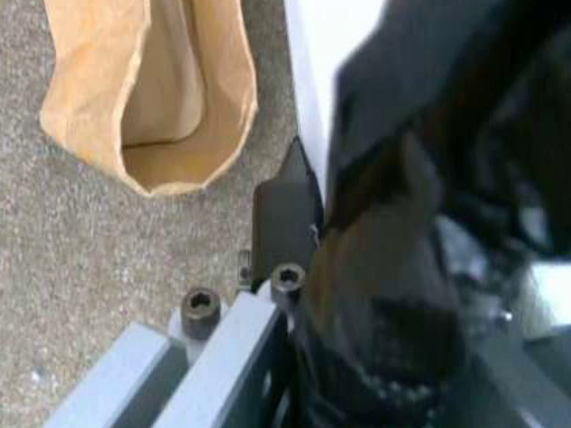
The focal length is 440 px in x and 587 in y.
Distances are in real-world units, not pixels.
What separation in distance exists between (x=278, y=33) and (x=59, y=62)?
13.7cm

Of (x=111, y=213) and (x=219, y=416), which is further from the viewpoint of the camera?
(x=111, y=213)

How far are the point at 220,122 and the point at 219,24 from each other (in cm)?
4.1

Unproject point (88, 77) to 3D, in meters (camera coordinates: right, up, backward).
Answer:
(-0.099, 0.052, -0.216)

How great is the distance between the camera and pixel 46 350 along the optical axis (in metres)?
0.248

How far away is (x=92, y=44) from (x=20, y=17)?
0.050 m

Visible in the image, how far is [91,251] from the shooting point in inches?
10.09

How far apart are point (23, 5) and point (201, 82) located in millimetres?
105

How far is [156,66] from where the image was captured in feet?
0.846

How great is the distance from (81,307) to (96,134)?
0.094 metres

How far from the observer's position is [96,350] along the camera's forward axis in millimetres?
258

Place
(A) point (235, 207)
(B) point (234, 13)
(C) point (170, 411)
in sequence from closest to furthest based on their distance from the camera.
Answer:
(C) point (170, 411) → (B) point (234, 13) → (A) point (235, 207)

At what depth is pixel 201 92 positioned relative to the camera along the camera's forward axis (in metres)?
0.265

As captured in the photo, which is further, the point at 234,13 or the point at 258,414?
the point at 234,13

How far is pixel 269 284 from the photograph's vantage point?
101 mm

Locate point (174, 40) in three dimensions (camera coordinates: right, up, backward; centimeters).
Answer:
(-6.7, 7.9, -26.0)

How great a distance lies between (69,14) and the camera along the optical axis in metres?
0.237

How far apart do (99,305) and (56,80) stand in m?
0.100

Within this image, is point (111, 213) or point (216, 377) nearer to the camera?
point (216, 377)

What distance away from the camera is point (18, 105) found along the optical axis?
240 millimetres

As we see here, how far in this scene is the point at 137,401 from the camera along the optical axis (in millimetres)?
72

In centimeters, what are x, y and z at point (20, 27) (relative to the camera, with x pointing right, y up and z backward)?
(-15.0, 7.9, -23.9)

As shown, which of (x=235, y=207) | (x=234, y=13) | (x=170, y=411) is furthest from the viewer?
(x=235, y=207)
